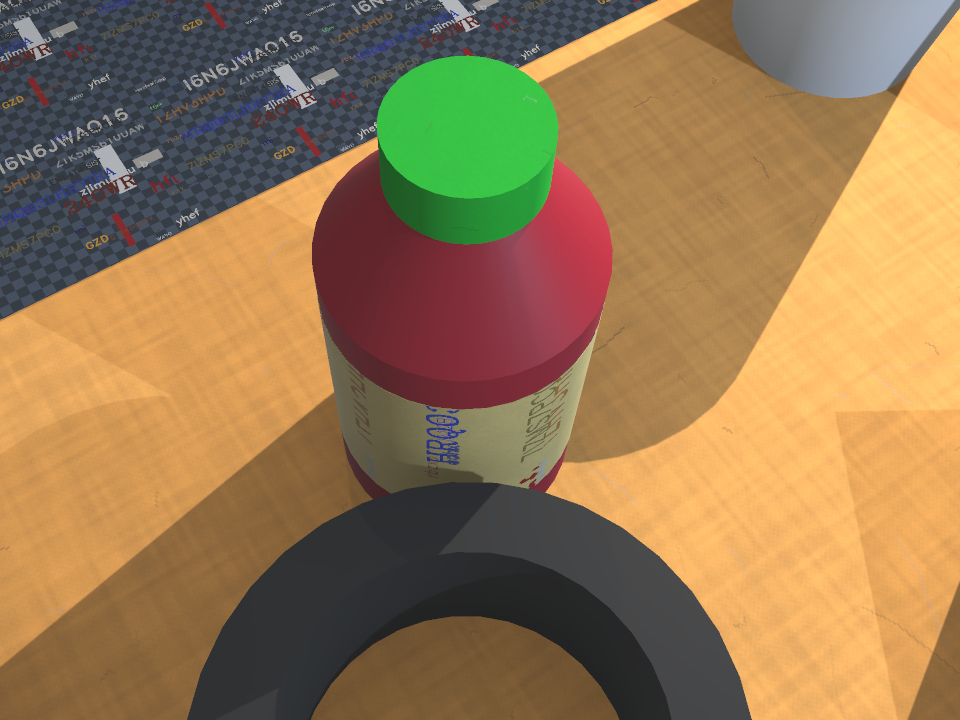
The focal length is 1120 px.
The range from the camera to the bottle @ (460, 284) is 19.4 cm.
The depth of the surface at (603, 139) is 33.6 cm.
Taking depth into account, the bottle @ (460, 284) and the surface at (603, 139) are 15.6 cm apart.
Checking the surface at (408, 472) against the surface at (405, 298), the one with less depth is the surface at (405, 298).
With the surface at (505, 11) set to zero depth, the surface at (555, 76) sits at -111.1 cm.
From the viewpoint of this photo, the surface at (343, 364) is 22.2 cm away.
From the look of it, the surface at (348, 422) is 25.0 cm from the camera.
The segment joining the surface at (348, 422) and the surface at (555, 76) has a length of 15.0 cm.
